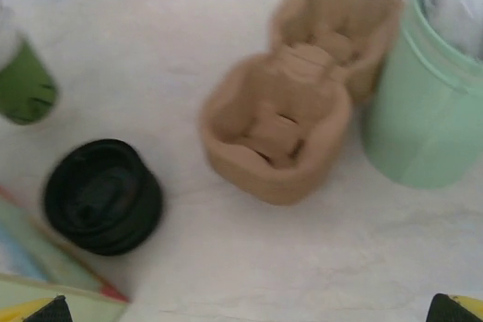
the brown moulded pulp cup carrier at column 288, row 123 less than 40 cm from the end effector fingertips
yes

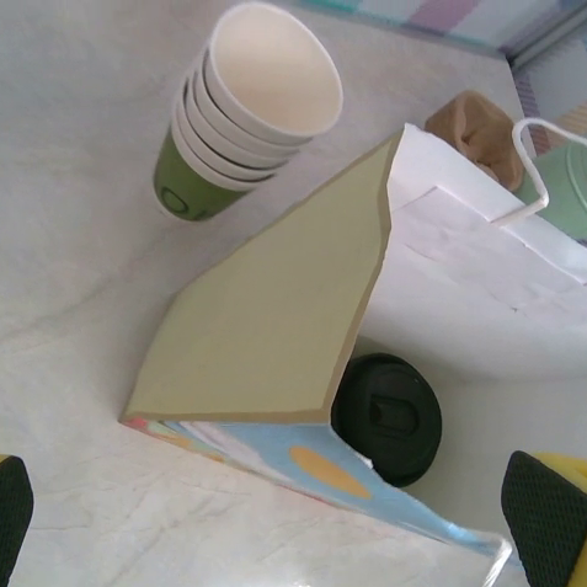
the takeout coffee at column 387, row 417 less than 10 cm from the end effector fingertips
no

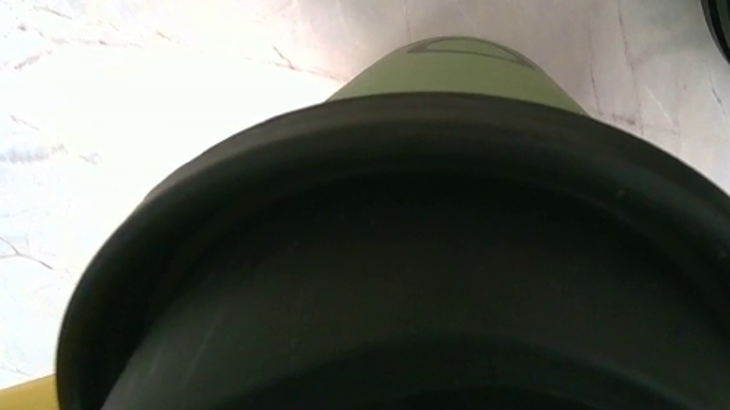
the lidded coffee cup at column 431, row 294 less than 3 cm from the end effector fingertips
no

